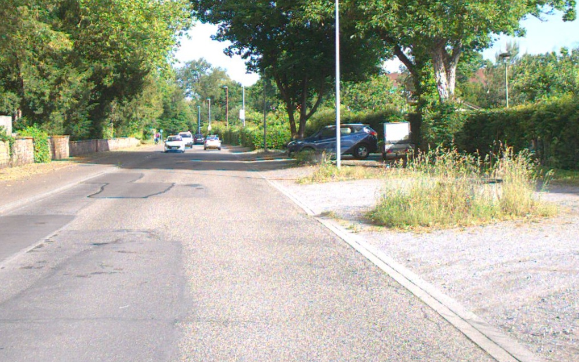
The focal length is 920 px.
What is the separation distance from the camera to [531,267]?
32.6 feet

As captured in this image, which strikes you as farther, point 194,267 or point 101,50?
point 101,50

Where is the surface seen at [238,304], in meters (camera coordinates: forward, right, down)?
(8.21, -0.46, 1.05)

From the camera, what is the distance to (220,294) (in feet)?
29.0

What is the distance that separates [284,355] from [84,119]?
62.5 metres

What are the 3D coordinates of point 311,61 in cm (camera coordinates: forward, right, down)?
(5366, 125, -668)

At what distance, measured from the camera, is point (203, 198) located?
849 inches

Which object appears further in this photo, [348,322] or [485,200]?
[485,200]

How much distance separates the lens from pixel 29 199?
20.5 meters

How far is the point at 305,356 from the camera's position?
6.34m

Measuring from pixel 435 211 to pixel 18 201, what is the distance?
947 centimetres

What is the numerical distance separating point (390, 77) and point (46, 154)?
28.1 meters

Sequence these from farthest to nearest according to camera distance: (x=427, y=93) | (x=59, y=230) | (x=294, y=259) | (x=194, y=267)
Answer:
(x=427, y=93) > (x=59, y=230) > (x=294, y=259) > (x=194, y=267)

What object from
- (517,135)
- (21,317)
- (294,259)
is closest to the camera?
(21,317)

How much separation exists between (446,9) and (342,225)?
1805 centimetres

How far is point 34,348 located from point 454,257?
5828mm

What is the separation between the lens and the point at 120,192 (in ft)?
76.2

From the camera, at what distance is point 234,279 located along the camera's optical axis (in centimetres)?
971

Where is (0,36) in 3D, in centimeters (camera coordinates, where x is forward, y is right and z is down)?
(3259, -1052, -501)

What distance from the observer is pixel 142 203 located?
19.7 metres

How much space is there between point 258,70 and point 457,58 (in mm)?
17945

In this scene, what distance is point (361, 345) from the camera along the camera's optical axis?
6.72 meters

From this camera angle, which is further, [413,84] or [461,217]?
[413,84]
